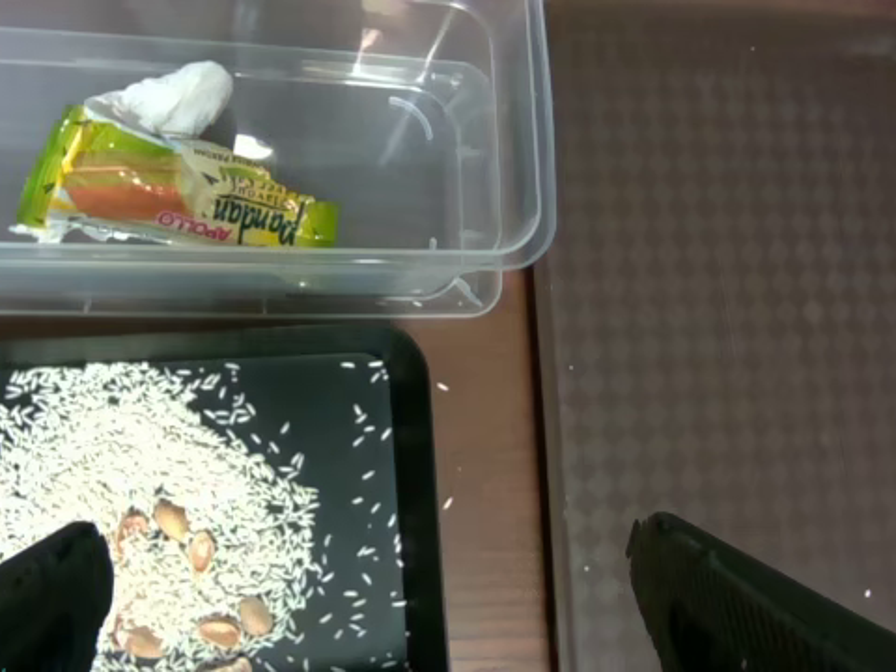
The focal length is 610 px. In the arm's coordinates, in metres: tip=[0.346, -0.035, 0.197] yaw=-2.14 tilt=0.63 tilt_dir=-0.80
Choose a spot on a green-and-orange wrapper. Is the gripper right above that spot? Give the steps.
Green-and-orange wrapper: at (167, 189)
Where the gripper would land: (293, 470)
Gap right in the image ≈ -0.062 m
Gap up in the image ≈ 0.125 m
Image right, in the arm's axes = (cos(yaw), sin(yaw)) = (cos(-2.14), sin(-2.14)) = (-0.539, -0.842)
Image up, in the arm's axes = (-sin(yaw), cos(yaw)) = (0.842, -0.539)
Move = gap right × image right + gap up × image up = -0.062 × (-0.539, -0.842) + 0.125 × (0.842, -0.539) = (0.139, -0.015) m
Goal = tip + move = (0.346, -0.035) + (0.139, -0.015) = (0.485, -0.050) m
Distance to move = √(0.139² + (-0.015)²) = 0.140 m
Lined up (within 0.02 m)? 0.140 ≥ 0.02, so no
